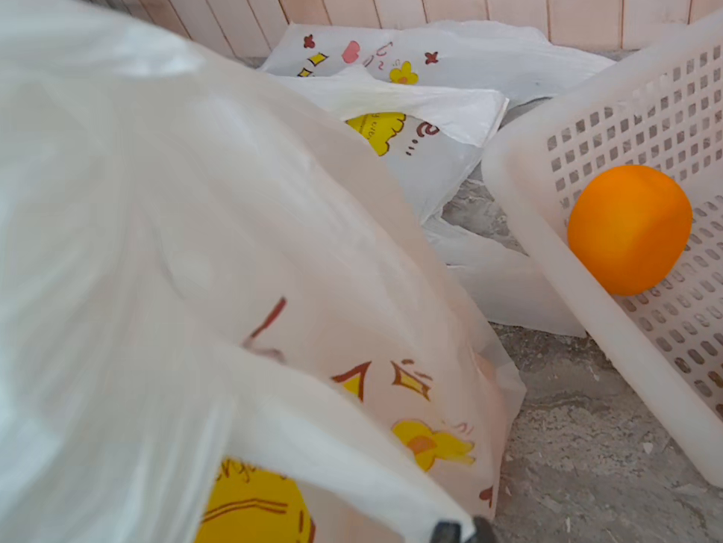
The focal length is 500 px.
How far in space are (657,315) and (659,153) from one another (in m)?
0.105

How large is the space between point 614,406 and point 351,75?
14.34 inches

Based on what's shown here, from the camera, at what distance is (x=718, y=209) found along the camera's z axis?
31.0cm

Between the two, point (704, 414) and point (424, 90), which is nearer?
point (704, 414)

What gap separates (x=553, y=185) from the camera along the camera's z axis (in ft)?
0.958

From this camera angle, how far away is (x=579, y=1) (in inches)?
19.36

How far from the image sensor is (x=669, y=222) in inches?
10.20

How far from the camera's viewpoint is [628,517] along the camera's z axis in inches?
9.32

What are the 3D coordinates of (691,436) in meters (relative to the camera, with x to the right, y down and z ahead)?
(0.115, 0.054, 0.156)

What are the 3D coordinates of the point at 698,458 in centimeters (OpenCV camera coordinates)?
(11.6, 6.1, 15.3)

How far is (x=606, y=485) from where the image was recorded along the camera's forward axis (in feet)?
0.820

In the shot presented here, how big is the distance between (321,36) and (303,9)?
5.6 centimetres

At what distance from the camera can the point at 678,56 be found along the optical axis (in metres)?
0.279

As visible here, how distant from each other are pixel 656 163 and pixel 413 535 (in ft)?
1.033

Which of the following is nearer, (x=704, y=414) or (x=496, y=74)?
(x=704, y=414)

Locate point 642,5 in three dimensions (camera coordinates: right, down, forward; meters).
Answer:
(0.288, -0.256, 0.461)

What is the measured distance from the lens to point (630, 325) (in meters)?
0.187

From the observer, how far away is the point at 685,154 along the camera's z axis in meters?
0.308

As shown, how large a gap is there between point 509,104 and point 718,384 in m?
0.298

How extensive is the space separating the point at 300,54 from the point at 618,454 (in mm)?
548
